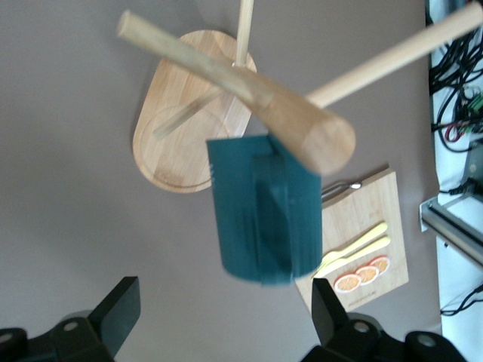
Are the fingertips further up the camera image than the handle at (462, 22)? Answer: No.
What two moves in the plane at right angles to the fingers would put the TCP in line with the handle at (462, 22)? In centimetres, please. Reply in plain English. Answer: The end effector points straight at the handle at (462, 22) after shifting 11.0 cm to the right and 13.8 cm up.
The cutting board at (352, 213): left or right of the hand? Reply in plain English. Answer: Compared with the jaws, the cutting board at (352, 213) is off to the right.
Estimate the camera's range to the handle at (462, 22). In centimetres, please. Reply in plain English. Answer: The camera's distance to the handle at (462, 22) comes out to 13.3 cm.
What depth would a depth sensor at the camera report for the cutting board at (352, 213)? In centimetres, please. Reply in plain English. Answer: The estimated depth of the cutting board at (352, 213) from the camera is 52.4 cm.
